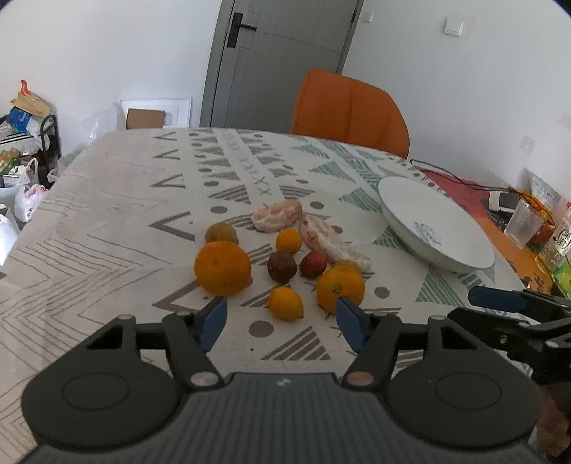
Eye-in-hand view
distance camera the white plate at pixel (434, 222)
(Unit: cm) Approximately 37.4 cm.
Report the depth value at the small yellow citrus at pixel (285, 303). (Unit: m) Approximately 0.189 m.
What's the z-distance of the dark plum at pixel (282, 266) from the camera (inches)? Approximately 8.5 in.
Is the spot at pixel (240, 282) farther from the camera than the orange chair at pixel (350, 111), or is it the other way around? The orange chair at pixel (350, 111).
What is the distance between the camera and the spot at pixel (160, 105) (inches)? Approximately 52.4 in.
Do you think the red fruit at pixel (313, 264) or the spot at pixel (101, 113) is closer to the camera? The red fruit at pixel (313, 264).
